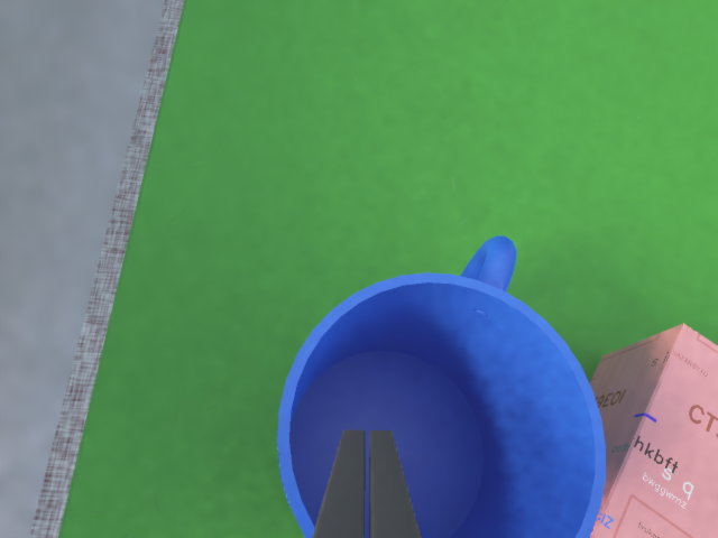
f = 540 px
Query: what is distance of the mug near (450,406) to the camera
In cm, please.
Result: 23.4 cm
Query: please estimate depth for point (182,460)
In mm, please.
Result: 215 mm
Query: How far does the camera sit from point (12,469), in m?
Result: 0.674 m
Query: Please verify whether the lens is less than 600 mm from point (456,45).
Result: yep
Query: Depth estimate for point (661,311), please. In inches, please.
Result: 10.6 in
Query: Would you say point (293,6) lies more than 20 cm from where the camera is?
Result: yep
